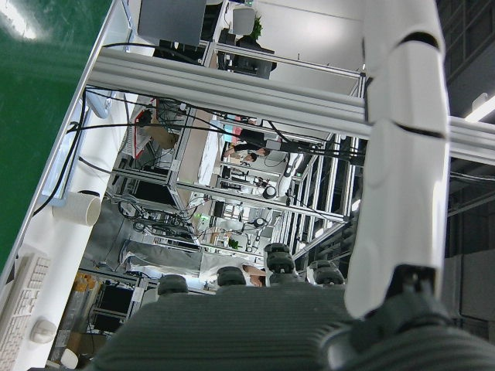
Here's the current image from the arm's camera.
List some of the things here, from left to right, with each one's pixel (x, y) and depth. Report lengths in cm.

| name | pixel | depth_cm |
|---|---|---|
| white keyboard | [18, 308] | 82.9 |
| white computer mouse | [43, 331] | 97.9 |
| white paper roll | [80, 209] | 93.0 |
| grey monitor | [179, 21] | 121.5 |

